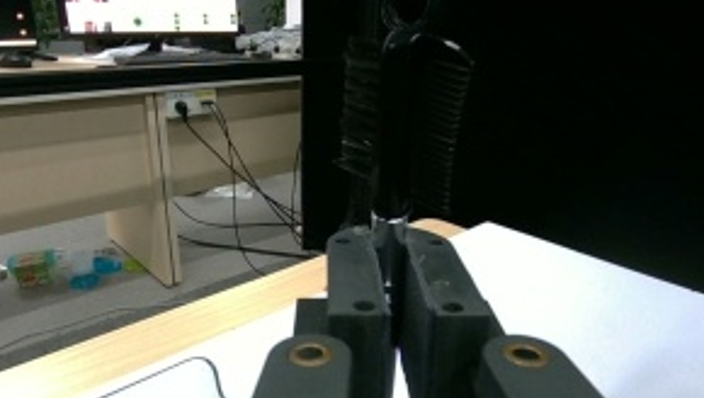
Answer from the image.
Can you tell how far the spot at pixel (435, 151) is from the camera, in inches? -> approx. 4.6 inches
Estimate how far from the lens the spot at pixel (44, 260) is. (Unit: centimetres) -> approx. 174.5 centimetres
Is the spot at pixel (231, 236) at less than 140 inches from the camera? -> yes
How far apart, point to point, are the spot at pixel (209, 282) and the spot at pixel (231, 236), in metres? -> approx. 0.376 metres
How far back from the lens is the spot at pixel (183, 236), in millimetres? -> approx. 2108 millimetres
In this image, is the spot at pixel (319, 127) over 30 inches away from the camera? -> yes
